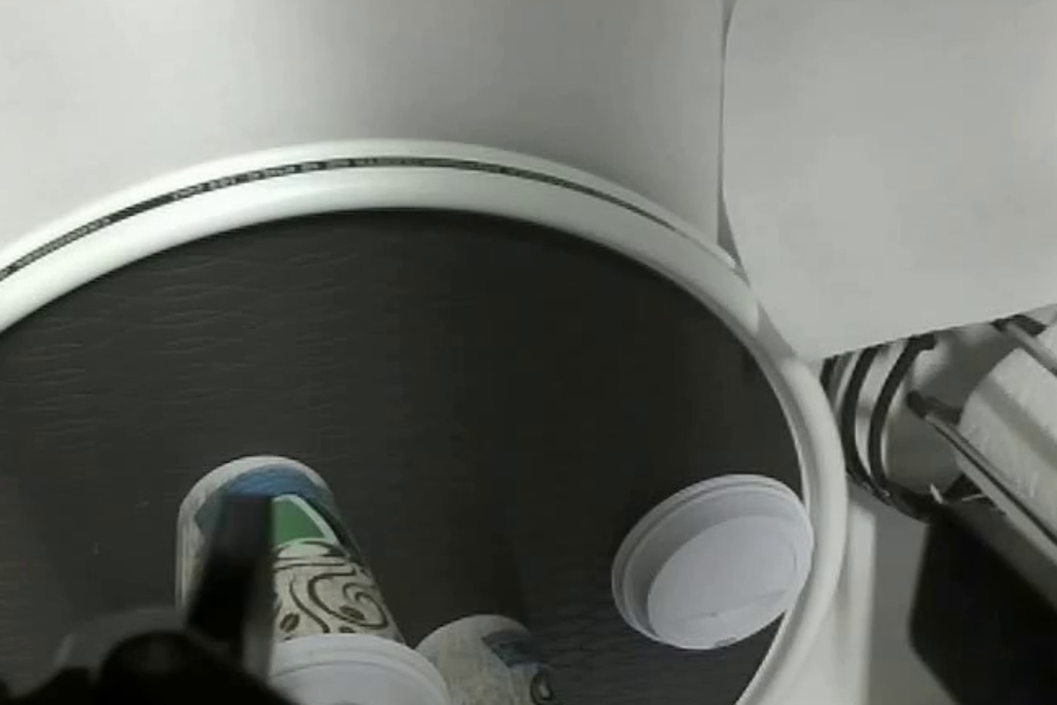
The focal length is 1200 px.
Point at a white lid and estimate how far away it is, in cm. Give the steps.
Location: (712, 561)
Endpoints: (620, 611), (807, 517)
Size in pixels = √((807 − 620)² + (611 − 517)²) = 209 px
True size ≈ 8.8 cm
Distance from the camera = focal length × true size / size in pixels = 1200 × 8.8 / 209 = 50.5 cm
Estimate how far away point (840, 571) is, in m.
0.537
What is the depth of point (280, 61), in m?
0.366
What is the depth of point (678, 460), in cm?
48.7
